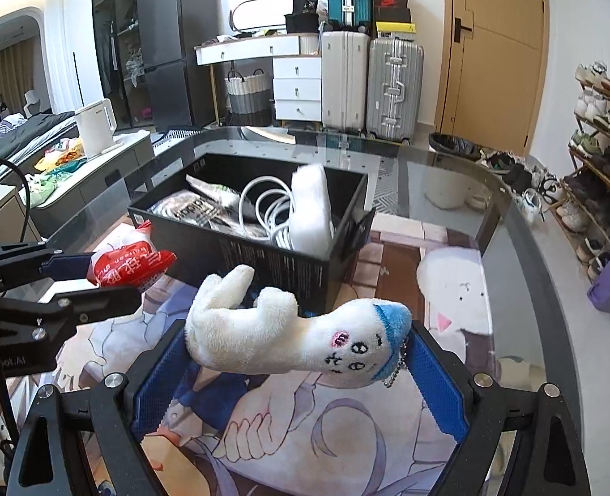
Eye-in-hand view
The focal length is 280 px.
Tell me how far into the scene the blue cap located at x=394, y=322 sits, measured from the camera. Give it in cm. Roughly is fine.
It's roughly 9 cm from the lens.
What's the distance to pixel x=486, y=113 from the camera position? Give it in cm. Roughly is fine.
Looks like 170 cm.
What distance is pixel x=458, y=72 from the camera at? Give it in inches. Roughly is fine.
Approximately 62 in.
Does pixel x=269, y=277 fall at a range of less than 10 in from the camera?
yes
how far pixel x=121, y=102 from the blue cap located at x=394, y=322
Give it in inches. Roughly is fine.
About 127 in apart.
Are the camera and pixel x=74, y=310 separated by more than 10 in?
no
